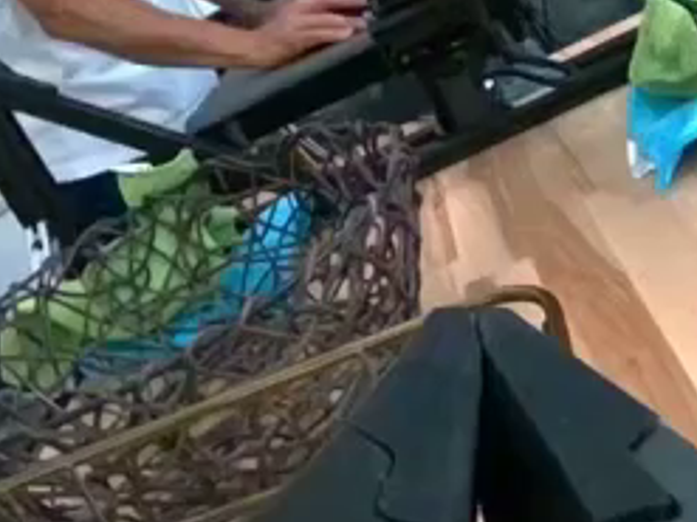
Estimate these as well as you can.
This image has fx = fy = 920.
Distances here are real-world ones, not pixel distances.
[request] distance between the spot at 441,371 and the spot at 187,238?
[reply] Close to 58 cm.
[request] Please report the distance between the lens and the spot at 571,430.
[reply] Roughly 7 cm from the viewpoint.
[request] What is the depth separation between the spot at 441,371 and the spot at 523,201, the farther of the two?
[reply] About 55 cm further away.
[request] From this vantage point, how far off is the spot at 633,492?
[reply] Depth: 6 cm.
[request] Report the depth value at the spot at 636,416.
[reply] 8 cm or so.
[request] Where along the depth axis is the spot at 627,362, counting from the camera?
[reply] Approximately 42 cm.
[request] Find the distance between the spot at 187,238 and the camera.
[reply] Approximately 66 cm.
